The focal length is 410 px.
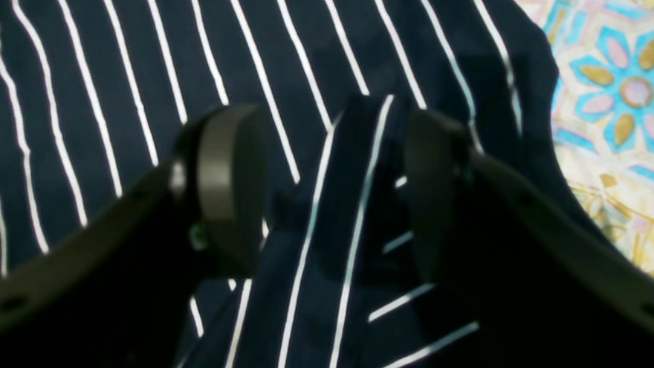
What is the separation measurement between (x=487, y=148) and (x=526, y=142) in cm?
2.1

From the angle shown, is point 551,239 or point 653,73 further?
point 653,73

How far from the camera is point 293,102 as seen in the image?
0.771 feet

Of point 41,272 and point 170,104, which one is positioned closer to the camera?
point 41,272

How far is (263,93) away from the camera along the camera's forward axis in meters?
0.24

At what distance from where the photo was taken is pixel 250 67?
0.787 feet

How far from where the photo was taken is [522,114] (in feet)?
0.72

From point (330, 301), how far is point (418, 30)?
0.522 ft

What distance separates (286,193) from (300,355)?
0.279 ft

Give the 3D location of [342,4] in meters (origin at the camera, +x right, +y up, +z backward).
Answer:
(0.009, 0.107, -0.236)

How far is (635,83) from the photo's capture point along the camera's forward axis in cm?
21.5

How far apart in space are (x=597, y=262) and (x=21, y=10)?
1.100ft

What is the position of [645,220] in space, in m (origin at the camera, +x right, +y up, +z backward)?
(0.165, -0.019, -0.209)

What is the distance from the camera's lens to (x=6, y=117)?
25.4 centimetres

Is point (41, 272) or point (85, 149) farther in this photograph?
point (85, 149)

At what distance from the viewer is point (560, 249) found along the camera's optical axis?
6.6 centimetres

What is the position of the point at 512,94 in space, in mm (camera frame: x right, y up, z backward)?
(102, 50, -221)

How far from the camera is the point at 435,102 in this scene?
0.738 ft

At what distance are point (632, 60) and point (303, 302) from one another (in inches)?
8.70

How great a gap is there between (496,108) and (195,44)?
0.18 metres

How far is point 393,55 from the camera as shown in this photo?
23.0 centimetres
